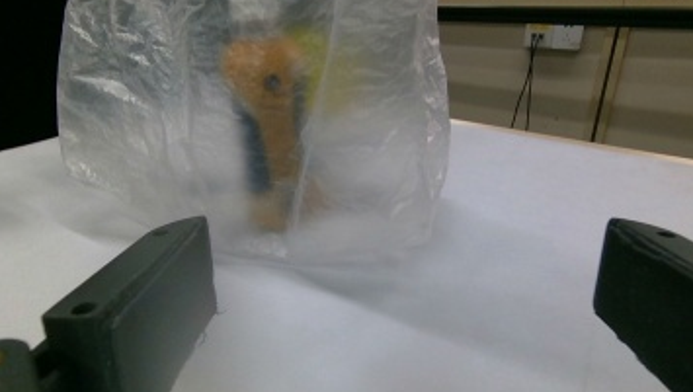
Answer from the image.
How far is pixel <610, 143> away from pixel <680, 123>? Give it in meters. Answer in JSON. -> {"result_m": 0.197}
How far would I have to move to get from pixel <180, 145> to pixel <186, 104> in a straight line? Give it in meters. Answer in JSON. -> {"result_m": 0.028}
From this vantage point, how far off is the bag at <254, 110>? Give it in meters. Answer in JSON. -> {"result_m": 0.280}
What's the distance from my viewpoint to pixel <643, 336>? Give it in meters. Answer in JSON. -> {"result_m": 0.077}
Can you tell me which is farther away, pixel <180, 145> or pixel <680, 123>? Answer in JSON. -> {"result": "pixel <680, 123>"}
